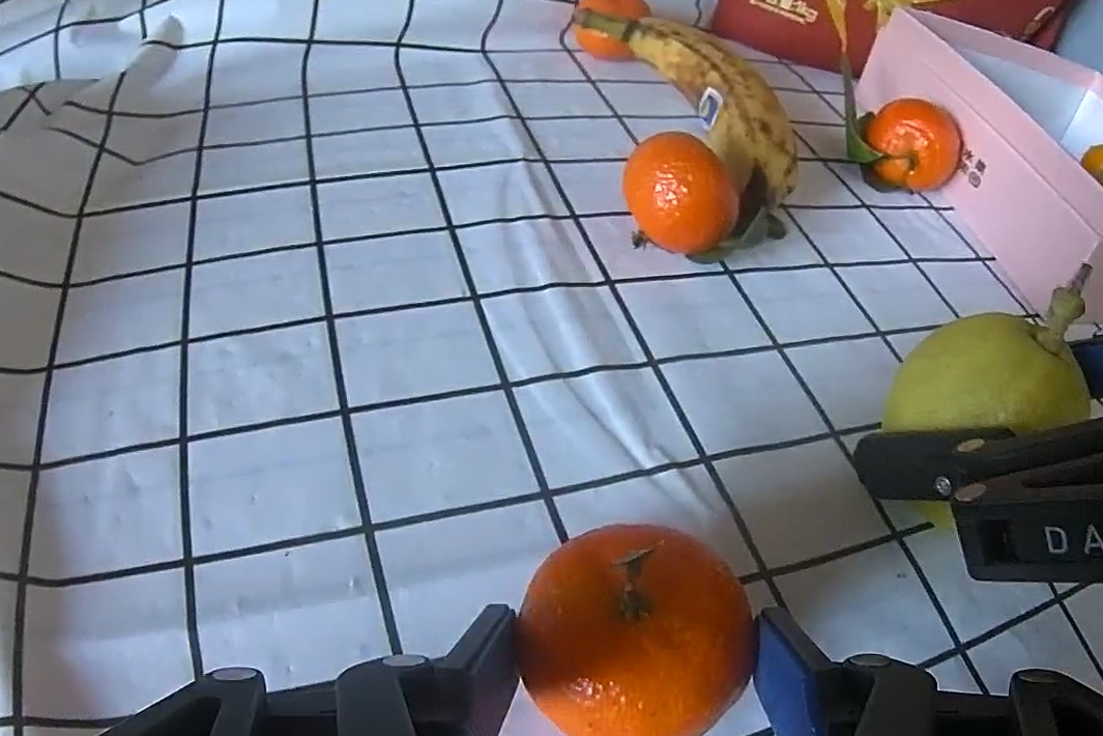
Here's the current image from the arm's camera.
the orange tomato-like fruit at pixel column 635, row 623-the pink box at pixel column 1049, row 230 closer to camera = The orange tomato-like fruit.
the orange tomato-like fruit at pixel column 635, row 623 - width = 4.3 centimeters.
